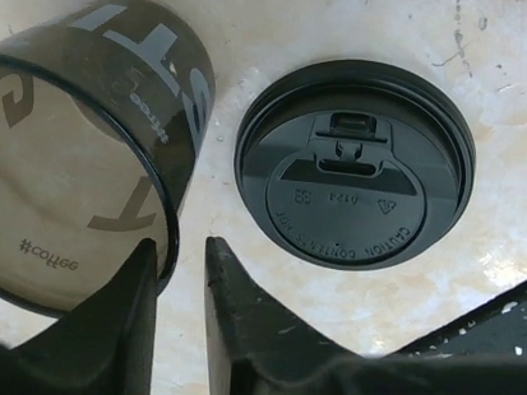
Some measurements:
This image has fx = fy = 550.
[INFO] width of the black lid at (354,144): 8 centimetres
[INFO] the black lid at (354,144) distance to camera: 19 centimetres
